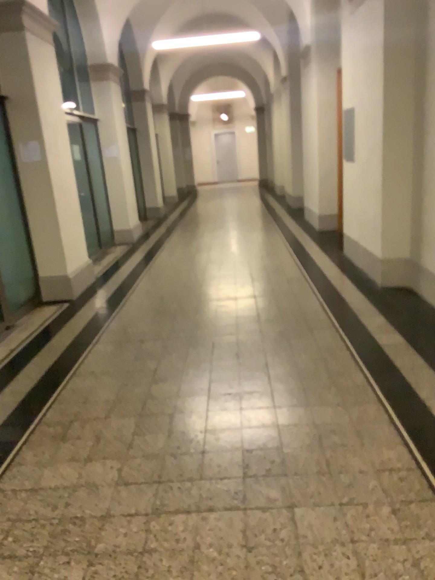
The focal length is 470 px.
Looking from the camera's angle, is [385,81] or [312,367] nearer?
[312,367]

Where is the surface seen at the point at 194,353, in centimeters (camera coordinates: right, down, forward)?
(-17, 53, 362)

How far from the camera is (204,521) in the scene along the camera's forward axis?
1.96 metres

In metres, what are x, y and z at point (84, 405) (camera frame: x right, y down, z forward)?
(-0.84, 0.77, 2.98)

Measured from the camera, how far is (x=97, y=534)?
194cm

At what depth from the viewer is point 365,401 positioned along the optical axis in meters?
2.74

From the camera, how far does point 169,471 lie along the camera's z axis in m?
2.29

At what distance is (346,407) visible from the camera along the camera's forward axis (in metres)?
2.70

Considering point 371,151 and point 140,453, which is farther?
point 371,151

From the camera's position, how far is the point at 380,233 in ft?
15.6

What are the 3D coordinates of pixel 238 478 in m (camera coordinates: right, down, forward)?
(0.10, 0.90, 2.20)

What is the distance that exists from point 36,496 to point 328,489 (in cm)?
133

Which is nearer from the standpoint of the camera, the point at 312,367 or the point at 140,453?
the point at 140,453

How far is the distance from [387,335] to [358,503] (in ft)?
6.04

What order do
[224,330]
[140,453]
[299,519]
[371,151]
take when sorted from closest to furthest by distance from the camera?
[299,519], [140,453], [224,330], [371,151]

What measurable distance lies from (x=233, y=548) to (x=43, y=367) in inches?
90.4

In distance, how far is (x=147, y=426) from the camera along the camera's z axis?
2699 millimetres

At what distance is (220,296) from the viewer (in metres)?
4.89

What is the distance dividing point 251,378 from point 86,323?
1978 mm

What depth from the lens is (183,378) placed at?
3236 mm

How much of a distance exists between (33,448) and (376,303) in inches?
122

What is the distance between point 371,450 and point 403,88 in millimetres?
3442

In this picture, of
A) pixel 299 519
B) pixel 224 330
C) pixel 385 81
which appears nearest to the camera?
pixel 299 519
